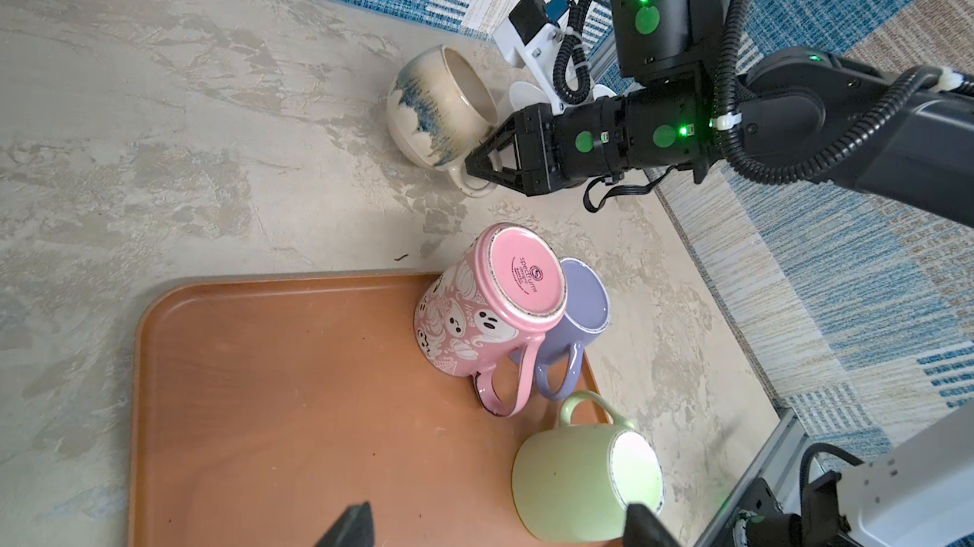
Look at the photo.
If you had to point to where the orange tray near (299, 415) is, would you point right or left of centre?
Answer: left
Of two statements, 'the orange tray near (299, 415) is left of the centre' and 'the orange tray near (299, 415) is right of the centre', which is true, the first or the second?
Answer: the first
